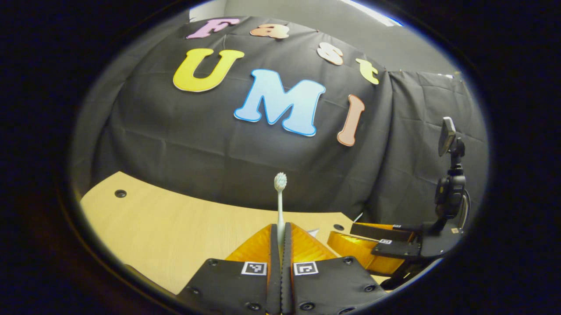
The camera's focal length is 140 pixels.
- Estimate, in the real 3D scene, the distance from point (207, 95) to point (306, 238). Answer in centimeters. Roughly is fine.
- 72 cm
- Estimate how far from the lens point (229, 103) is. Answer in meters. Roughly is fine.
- 0.58 m
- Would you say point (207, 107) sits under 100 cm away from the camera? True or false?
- true
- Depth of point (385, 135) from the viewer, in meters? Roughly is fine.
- 0.72 m
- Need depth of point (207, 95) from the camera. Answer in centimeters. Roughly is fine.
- 54 cm
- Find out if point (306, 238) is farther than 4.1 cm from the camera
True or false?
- true
